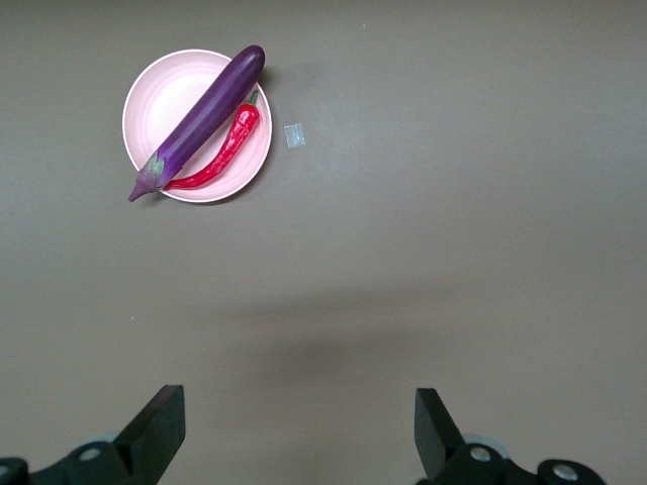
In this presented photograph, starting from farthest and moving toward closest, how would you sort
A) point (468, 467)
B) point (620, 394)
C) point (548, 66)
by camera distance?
point (620, 394), point (548, 66), point (468, 467)

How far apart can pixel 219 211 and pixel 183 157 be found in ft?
0.290

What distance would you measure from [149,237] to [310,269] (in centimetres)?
23.3

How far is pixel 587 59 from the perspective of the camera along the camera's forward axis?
0.524 meters

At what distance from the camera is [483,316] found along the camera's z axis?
1.829 feet

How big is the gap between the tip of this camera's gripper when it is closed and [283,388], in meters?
0.434

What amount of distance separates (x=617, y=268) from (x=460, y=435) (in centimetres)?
57.0

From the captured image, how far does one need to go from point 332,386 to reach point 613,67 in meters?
0.586

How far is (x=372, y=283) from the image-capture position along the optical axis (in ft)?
1.821

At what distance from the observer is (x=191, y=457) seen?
0.582 m

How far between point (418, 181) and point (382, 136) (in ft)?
0.256

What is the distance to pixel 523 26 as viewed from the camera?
52.1 cm

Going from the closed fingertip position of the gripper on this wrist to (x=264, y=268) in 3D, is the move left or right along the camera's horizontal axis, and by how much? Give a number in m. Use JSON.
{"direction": "left", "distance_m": 0.078}

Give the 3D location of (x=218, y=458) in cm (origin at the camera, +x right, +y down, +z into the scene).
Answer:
(-16.1, 31.6, 58.2)

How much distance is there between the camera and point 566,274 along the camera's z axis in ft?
1.805

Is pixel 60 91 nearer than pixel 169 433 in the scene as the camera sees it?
No

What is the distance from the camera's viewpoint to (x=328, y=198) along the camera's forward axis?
545mm

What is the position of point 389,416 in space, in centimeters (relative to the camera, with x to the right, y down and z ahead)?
(9.3, 24.9, 57.2)

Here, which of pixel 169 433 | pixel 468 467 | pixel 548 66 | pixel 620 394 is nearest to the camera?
pixel 468 467

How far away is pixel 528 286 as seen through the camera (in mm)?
552

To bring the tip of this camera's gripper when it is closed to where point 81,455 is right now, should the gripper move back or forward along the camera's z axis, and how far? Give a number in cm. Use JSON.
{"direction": "back", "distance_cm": 6.2}

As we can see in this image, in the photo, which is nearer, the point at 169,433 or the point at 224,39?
the point at 169,433

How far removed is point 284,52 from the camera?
0.529 m

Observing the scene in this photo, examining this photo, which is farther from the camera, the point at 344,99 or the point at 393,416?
the point at 393,416

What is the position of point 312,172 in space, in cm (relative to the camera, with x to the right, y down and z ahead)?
(-1.9, -10.3, 54.3)

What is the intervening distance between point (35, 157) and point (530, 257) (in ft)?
2.324

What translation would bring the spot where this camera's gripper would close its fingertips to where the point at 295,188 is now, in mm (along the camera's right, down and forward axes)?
(-33, -143, 381)
